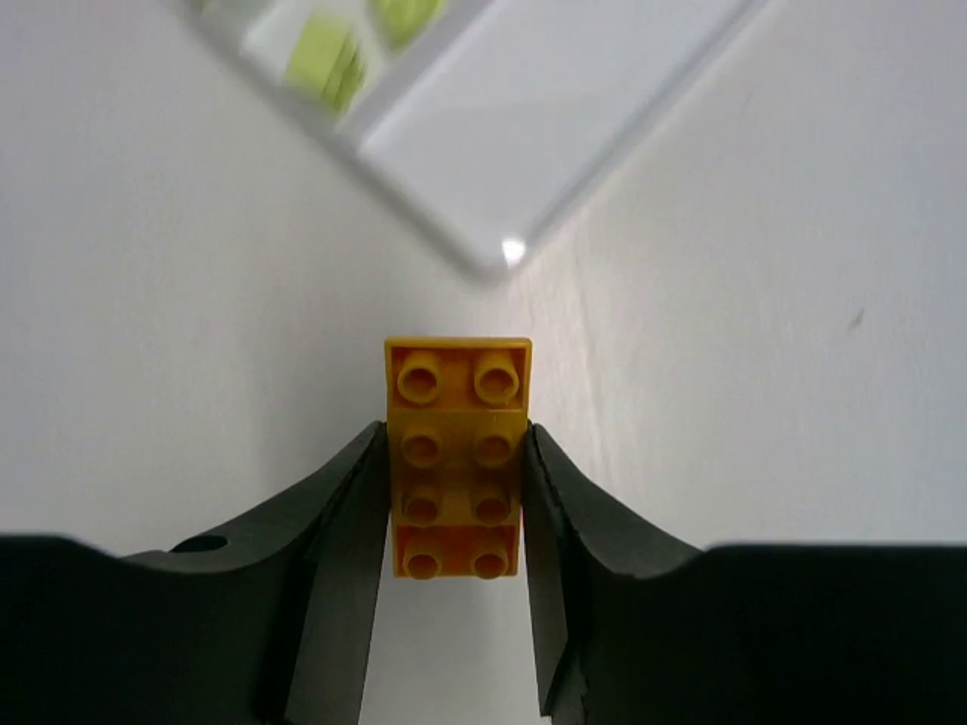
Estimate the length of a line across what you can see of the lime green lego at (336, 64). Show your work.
True size ≈ 3.4 cm
Endpoints: (297, 45), (363, 78)
Size in the image = √((363 - 297)² + (78 - 45)²) = 74 px
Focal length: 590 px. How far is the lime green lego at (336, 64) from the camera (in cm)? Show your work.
Depth = focal length · true size / size in the image = 590 · 3.4 / 74 = 27.1 cm
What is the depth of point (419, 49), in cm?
29.0
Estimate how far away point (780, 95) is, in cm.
29.5
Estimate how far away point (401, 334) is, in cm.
29.1
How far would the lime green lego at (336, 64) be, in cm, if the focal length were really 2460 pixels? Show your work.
Depth = focal length · true size / size in the image = 2460 · 3.4 / 74 = 113.0 cm
